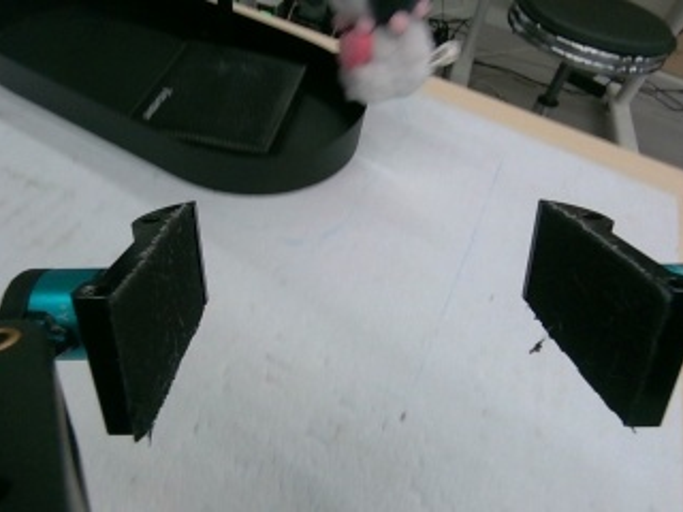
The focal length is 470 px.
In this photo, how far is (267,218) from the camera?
0.866ft

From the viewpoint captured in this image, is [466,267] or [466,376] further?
[466,267]

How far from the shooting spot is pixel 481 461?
0.193m

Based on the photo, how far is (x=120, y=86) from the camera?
324mm

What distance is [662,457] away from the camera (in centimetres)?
20.7

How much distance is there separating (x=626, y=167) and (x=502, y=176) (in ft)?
0.365

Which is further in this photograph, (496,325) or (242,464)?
(496,325)

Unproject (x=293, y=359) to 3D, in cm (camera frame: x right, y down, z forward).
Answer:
(-2.2, 4.7, 21.0)

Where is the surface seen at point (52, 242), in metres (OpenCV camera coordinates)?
(-0.147, -0.007, 0.231)

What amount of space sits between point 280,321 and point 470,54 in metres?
1.730

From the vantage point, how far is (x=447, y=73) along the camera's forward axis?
1.678 meters

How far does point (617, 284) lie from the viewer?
0.082m

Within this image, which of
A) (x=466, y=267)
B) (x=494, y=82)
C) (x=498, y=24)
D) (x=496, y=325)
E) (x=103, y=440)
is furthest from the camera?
(x=498, y=24)

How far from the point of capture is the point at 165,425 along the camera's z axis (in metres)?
0.183

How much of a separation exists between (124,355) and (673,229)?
1.156 feet

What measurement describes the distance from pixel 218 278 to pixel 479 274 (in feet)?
0.464

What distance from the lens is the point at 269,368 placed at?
205 millimetres

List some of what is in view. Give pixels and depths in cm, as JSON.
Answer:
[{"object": "tray", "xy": [229, 169], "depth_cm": 25.8}]
